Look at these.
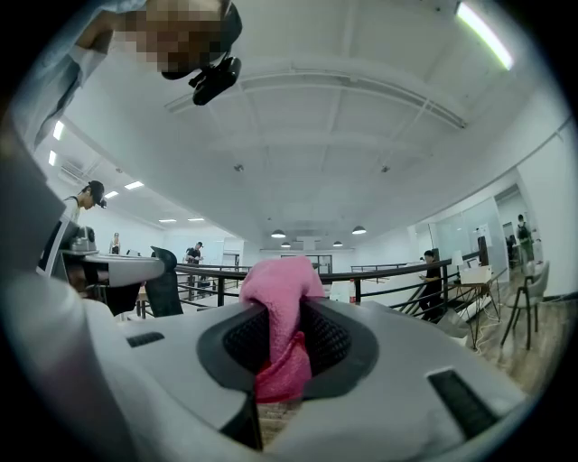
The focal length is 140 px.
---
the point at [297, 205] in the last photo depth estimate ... 5.20 m
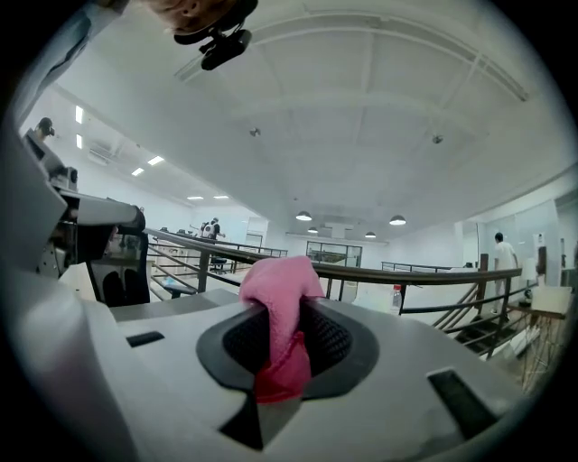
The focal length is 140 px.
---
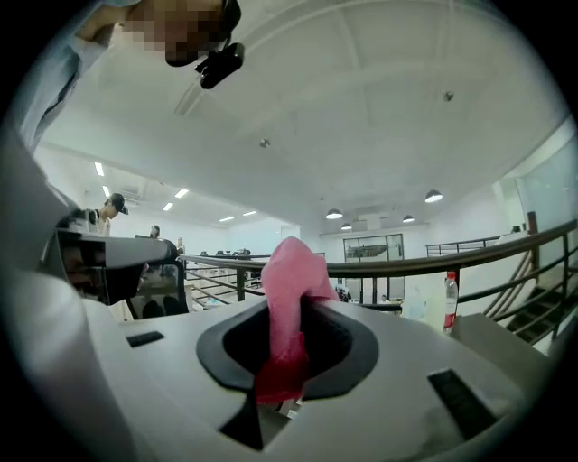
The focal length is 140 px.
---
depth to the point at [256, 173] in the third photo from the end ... 3.62 m
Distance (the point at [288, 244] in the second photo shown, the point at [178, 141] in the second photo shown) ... 6.42 m
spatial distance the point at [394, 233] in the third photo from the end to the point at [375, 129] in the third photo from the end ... 4.04 m
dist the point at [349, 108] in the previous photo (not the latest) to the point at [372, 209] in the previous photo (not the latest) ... 4.23 m
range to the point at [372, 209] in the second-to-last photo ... 5.15 m
